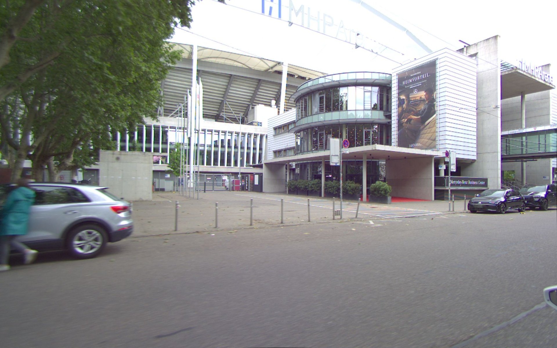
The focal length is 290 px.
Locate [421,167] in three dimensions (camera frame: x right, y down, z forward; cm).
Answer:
(1438, -88, 2912)

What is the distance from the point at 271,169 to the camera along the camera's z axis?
135ft

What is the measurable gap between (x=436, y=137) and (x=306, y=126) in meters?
15.6

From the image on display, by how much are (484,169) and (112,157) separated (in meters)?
37.1

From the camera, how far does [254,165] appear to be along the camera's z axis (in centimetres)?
5847

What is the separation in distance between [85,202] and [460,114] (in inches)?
1326

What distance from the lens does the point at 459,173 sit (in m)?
34.8

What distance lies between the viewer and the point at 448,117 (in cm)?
2868

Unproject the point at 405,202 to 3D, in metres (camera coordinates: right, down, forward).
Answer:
(10.10, 2.03, 23.16)

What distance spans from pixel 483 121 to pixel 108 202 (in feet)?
125

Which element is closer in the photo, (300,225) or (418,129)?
(300,225)

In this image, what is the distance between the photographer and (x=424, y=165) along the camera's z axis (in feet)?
94.5

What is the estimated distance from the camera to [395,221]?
472 inches

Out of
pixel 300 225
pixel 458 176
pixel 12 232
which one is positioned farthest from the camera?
pixel 458 176

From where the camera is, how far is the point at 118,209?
21.3 feet

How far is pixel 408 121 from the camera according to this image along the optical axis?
1241 inches

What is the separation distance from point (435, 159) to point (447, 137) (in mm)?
4669

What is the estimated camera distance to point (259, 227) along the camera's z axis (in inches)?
410

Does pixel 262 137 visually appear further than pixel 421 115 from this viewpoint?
Yes

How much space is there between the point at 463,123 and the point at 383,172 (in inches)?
376

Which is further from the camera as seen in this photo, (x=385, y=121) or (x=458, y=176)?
(x=385, y=121)

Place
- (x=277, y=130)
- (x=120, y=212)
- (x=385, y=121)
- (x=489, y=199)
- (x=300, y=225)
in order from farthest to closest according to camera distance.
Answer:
(x=277, y=130), (x=385, y=121), (x=489, y=199), (x=300, y=225), (x=120, y=212)

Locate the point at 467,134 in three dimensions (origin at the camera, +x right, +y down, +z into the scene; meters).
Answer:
(19.96, -4.30, 30.48)
